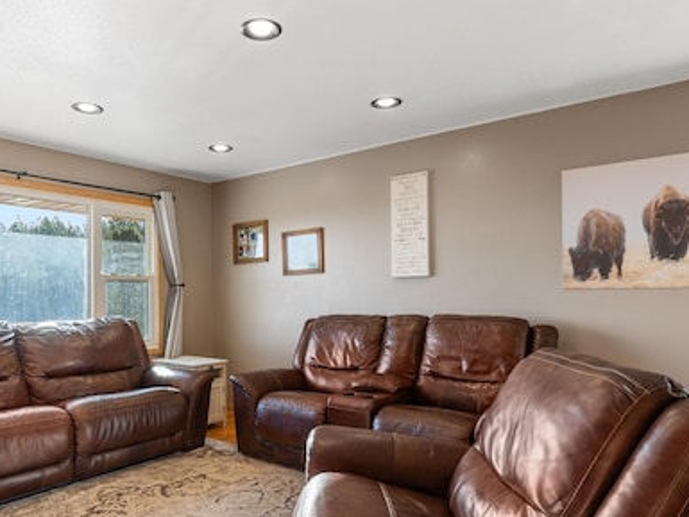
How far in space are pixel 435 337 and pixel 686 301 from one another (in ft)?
4.52

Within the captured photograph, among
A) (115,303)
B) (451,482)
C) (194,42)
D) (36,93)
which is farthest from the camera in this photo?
(115,303)

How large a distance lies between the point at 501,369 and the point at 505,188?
4.09 ft

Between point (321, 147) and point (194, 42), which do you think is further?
point (321, 147)

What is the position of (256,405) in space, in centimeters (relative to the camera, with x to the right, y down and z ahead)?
(-60, 99, 359)

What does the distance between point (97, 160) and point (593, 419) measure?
422 centimetres

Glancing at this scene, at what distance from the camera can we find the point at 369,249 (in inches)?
176

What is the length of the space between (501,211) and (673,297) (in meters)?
1.10

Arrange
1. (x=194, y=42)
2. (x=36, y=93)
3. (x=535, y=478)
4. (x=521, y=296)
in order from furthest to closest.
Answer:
1. (x=521, y=296)
2. (x=36, y=93)
3. (x=194, y=42)
4. (x=535, y=478)

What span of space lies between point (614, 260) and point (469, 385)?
1128mm

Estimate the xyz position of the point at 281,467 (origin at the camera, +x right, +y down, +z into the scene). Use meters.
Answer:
(-0.41, 1.36, 3.46)

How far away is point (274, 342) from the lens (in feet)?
16.4

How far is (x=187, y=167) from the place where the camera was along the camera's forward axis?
4911 mm

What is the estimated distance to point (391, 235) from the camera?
4372 mm

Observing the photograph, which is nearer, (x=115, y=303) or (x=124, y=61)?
(x=124, y=61)

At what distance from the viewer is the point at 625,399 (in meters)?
1.42

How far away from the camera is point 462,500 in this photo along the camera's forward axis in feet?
5.83

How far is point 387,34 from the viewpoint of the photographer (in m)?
2.57

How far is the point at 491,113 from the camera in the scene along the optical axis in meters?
3.84

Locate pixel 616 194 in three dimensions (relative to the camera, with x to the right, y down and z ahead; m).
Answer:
(1.58, -0.37, 3.52)

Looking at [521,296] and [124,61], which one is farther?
[521,296]

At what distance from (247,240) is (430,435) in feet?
9.34

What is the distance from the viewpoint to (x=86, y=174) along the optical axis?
4336mm
